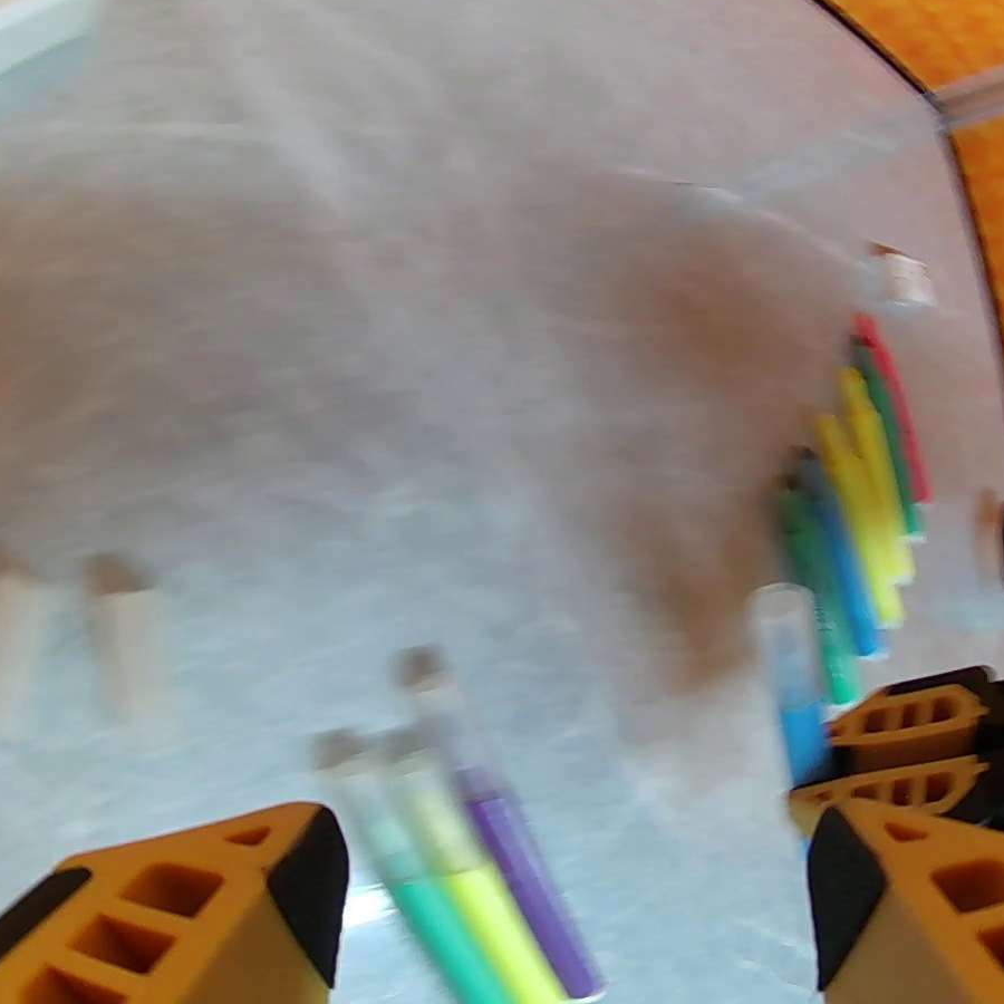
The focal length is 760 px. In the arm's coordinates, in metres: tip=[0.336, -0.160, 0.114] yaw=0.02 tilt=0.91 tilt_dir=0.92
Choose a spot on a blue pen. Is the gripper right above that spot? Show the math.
Blue pen: pixel (863, 625)
Where the gripper would land: (259, 711)
Offset right in the picture: about 0.281 m
Offset up in the picture: about 0.014 m
Picture right, in the arm's axes = (cos(yaw), sin(yaw)) = (cos(0.02), sin(0.02)) = (1.000, 0.020)
Picture up, in the arm's axes = (-sin(yaw), cos(yaw)) = (-0.020, 1.000)
Move = offset right * picture right + offset up * picture up = 0.281 * (1.000, 0.020) + 0.014 * (-0.020, 1.000) = (0.281, 0.020) m
New position = tip + move = (0.336, -0.160) + (0.281, 0.020) = (0.617, -0.140) m
Length of the move = sqrt(0.281^2 + 0.020^2) = 0.282 m
Lined up (within 0.02 m)? 0.282 >= 0.02, so no
